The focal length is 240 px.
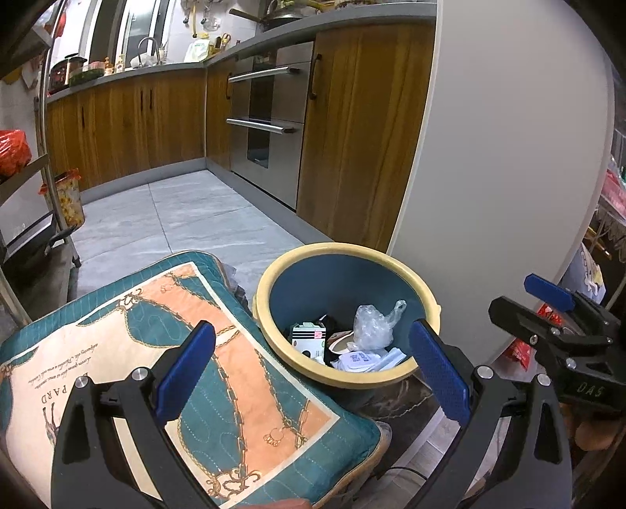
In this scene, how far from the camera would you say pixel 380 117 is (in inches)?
18.61

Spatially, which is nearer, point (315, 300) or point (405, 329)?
point (405, 329)

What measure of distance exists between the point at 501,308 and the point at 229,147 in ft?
4.34

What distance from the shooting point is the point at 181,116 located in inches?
47.59

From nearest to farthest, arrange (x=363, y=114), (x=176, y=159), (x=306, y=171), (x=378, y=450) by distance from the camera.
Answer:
(x=378, y=450), (x=363, y=114), (x=306, y=171), (x=176, y=159)

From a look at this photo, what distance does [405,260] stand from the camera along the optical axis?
0.43 m

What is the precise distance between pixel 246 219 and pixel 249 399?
874 mm

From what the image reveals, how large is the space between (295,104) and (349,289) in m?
0.60

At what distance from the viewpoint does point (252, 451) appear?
17.0 centimetres

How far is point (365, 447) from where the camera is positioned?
0.622ft

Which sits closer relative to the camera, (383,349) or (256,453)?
(256,453)

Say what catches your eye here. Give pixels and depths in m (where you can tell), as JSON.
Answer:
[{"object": "steel oven", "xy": [266, 125], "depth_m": 0.749}, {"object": "grey countertop", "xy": [157, 71]}, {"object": "crumpled clear plastic bag", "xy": [372, 325]}, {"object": "white wall", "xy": [509, 137]}]

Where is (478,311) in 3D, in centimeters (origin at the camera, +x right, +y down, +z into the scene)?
(29.2, 9.3, 33.4)

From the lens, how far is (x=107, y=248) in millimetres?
734

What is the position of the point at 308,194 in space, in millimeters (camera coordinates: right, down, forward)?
(-3, -202, 765)

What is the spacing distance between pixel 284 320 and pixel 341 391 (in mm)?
186

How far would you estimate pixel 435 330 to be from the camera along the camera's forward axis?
277 mm

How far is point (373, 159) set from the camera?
0.53 metres
